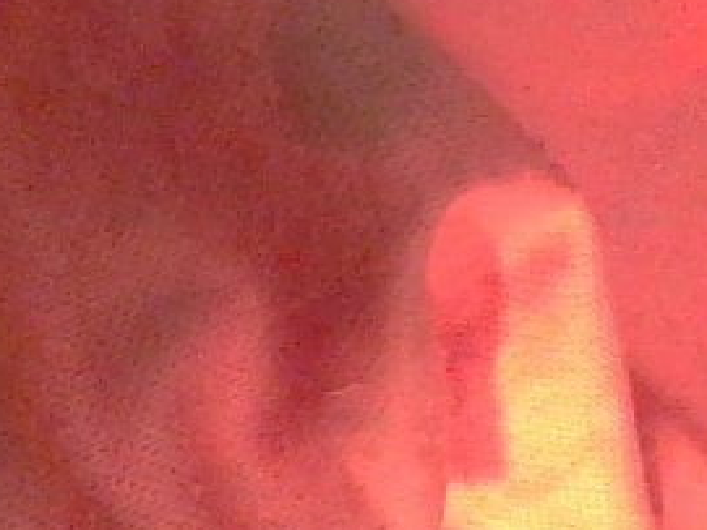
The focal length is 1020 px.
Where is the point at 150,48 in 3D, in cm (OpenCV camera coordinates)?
(-3.1, -3.3, 15.2)

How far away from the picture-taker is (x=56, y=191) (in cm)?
14.4

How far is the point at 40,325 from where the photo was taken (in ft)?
0.456

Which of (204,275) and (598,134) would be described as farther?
(598,134)

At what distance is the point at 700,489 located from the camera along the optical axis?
0.224 meters

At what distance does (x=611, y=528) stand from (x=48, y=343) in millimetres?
96

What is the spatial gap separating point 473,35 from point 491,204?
4.8 centimetres

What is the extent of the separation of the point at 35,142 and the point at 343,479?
0.219ft

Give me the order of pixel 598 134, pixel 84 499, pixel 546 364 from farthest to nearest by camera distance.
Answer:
pixel 598 134
pixel 546 364
pixel 84 499

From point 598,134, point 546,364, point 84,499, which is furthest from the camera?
point 598,134

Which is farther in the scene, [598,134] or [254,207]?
[598,134]

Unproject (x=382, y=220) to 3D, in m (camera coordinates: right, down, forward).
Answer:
(0.004, -0.006, 0.147)

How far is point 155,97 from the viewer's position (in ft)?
0.500

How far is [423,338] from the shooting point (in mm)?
149

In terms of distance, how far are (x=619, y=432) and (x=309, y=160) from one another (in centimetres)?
6.6

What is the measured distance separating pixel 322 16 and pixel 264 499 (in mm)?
71

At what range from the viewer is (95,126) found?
151mm

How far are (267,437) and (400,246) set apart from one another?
0.111 feet

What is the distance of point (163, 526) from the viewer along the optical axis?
0.136 m

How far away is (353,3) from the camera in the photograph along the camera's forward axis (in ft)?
0.496

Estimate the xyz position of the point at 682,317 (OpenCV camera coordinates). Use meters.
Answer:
(0.068, 0.011, 0.222)

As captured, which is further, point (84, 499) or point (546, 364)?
point (546, 364)

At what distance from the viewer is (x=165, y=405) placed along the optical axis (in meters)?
0.137
